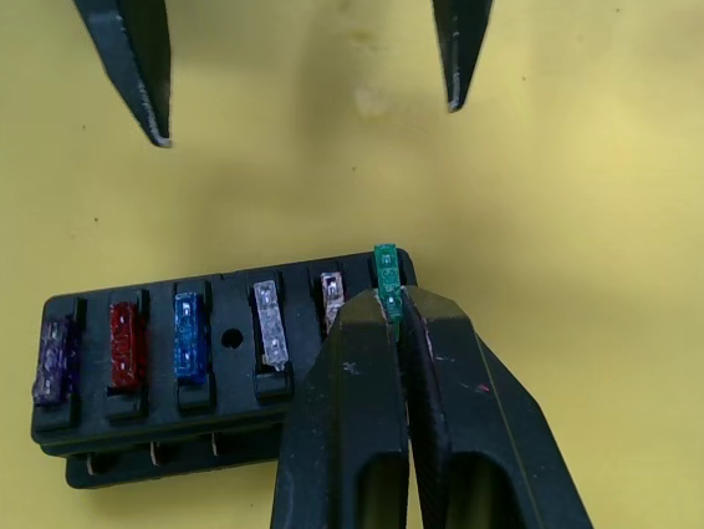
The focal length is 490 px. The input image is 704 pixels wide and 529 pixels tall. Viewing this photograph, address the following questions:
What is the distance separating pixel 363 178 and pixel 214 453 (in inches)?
3.60

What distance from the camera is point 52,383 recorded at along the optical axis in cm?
10.3

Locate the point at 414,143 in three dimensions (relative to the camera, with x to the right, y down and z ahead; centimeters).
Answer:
(2.1, -4.0, 16.1)

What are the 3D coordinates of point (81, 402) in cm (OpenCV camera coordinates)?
(-6.0, 3.1, 10.6)

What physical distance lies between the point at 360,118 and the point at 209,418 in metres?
0.109

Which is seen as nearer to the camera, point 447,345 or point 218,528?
point 447,345

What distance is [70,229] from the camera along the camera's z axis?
15.0cm

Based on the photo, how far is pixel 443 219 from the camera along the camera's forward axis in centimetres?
14.9

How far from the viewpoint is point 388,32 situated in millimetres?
180

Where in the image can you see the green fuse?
(387,270)

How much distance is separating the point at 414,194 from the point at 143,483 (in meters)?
0.112

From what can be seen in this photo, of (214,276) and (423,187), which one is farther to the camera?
(423,187)

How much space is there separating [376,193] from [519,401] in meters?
0.098

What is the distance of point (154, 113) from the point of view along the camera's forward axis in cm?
11.1

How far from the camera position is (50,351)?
0.107 metres

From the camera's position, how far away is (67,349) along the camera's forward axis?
0.355 feet

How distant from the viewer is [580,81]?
17.0 cm

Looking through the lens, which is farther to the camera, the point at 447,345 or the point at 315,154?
the point at 315,154
